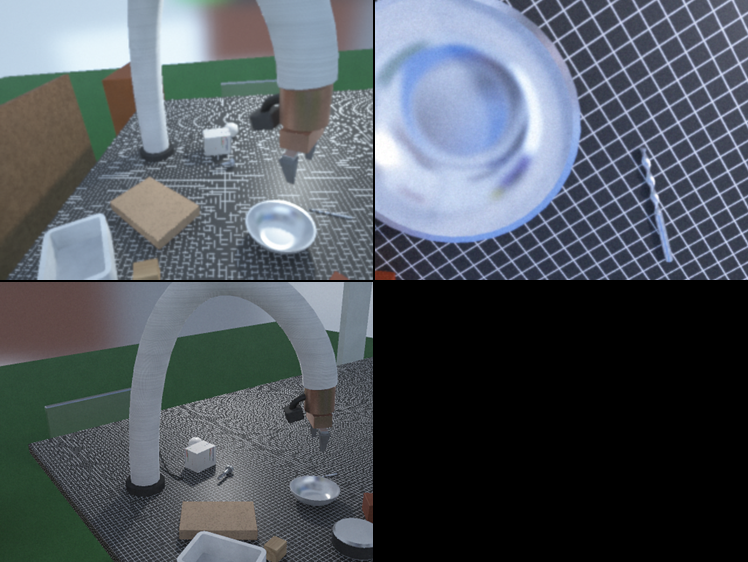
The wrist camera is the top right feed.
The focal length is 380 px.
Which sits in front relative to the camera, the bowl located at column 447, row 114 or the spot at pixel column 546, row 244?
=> The bowl located at column 447, row 114.
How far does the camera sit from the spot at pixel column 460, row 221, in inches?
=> 6.6 inches.
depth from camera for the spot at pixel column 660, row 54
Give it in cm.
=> 17.4 centimetres.
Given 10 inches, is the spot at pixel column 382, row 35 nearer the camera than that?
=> Yes.
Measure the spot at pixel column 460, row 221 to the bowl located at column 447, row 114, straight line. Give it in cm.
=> 4.9 centimetres.
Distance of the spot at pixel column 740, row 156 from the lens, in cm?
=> 19.2 centimetres.
